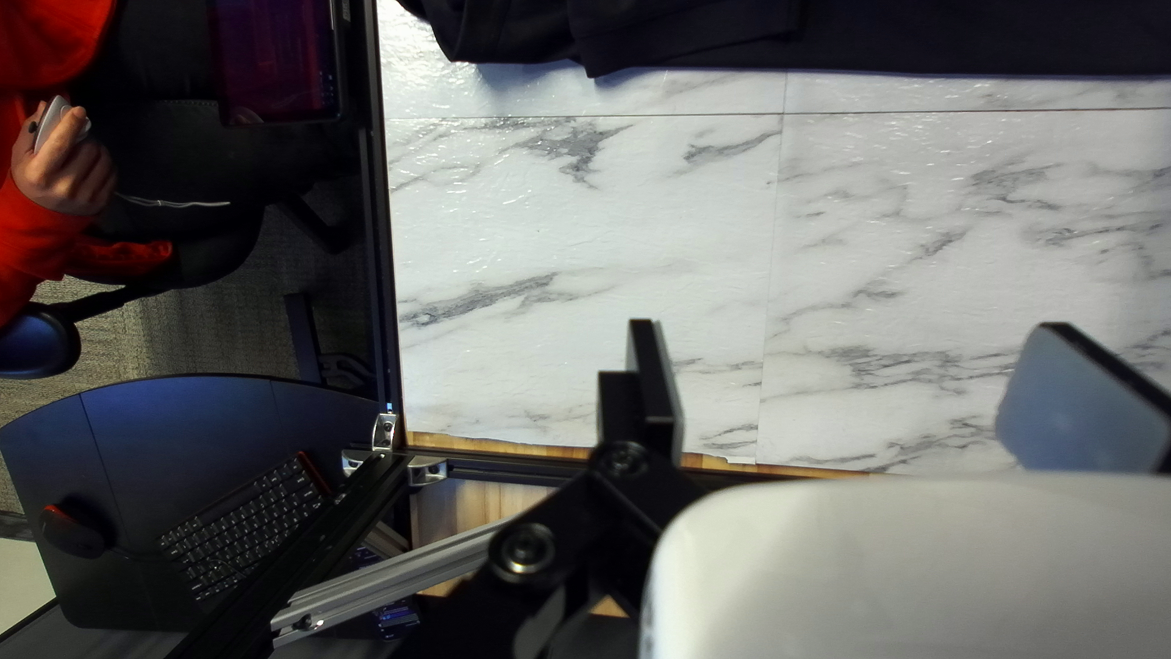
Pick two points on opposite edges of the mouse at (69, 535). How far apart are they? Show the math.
Actual span ≈ 9.8 cm
Edges: (39, 516), (100, 554)
Span in pixels = √((100 - 39)² + (554 - 516)²) = 72 px
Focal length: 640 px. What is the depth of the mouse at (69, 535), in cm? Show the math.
Distance from the camera = focal length × actual span / span in pixels = 640 × 9.8 / 72 = 87.1 cm
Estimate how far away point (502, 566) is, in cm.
9.3
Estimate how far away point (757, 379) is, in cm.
51.5
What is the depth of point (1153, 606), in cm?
6.4
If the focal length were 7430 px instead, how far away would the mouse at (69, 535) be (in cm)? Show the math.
Distance from the camera = focal length × actual span / span in pixels = 7430 × 9.8 / 72 = 1011.3 cm
